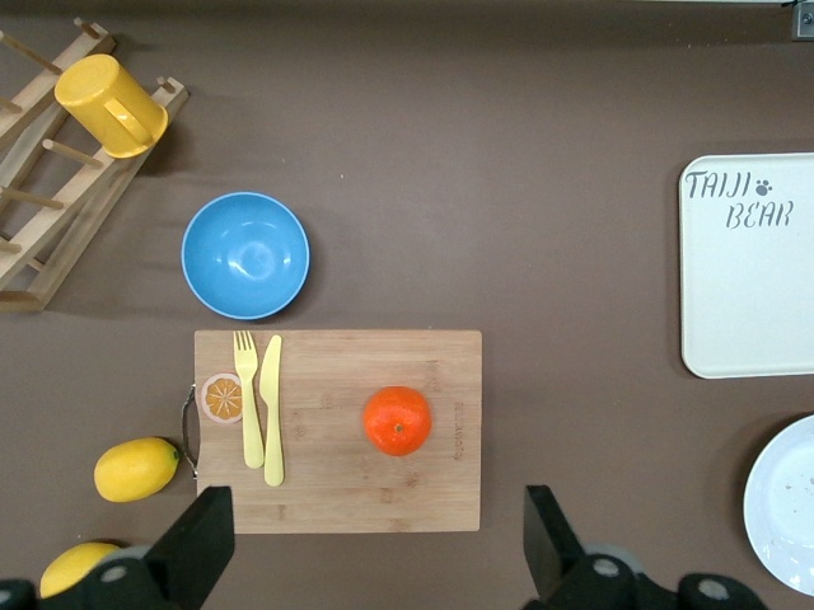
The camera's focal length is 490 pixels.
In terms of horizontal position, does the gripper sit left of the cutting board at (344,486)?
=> no
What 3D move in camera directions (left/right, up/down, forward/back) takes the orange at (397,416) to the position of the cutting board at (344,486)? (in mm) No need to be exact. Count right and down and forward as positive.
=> (-64, 95, 59)
